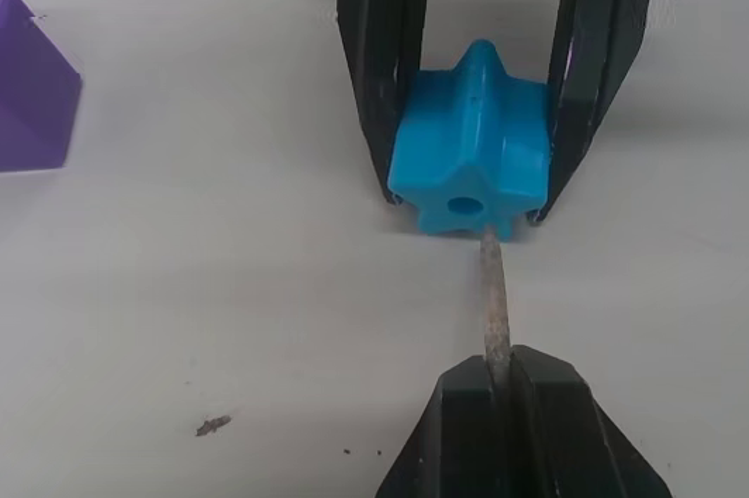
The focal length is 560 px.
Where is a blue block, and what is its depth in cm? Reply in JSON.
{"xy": [470, 162], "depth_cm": 10.3}
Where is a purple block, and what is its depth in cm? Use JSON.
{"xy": [38, 82], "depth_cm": 13.1}
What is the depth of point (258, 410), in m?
0.114
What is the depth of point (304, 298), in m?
0.123
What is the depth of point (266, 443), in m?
0.112
